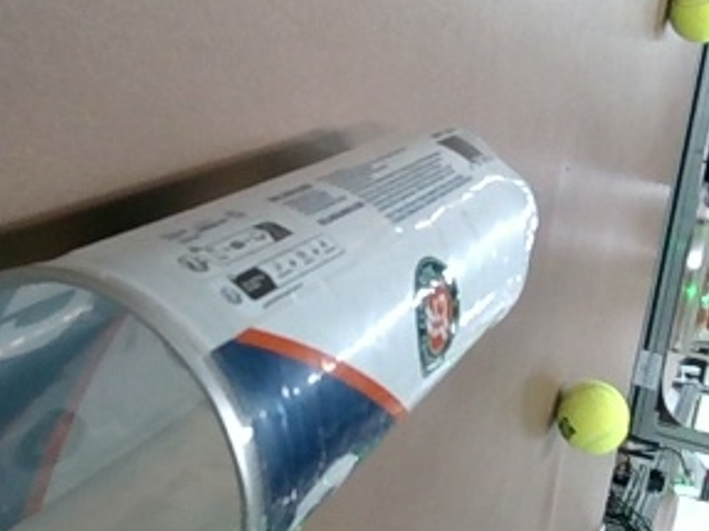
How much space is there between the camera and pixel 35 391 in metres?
0.212

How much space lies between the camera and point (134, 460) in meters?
0.237

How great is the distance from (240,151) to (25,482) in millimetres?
112

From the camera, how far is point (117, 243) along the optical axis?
19.0cm

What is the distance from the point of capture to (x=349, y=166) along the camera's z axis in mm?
263

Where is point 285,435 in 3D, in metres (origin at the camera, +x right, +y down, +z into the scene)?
(-0.013, 0.032, 0.179)

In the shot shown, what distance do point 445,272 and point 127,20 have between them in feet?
0.332

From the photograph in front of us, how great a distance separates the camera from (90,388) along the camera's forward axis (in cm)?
22.8

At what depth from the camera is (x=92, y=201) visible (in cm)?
22.4

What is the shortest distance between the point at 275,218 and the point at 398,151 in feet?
0.258

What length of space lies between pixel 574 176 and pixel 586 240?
0.138 metres

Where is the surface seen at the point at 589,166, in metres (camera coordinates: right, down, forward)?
(0.195, -0.082, 0.793)

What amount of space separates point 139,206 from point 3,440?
2.62 inches

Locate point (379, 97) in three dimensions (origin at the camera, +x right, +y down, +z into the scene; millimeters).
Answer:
(9, -64, 363)

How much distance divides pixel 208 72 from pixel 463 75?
0.705 feet

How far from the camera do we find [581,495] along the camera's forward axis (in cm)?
121.2

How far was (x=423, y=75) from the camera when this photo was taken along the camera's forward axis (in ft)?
1.311

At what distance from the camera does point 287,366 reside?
0.184 metres
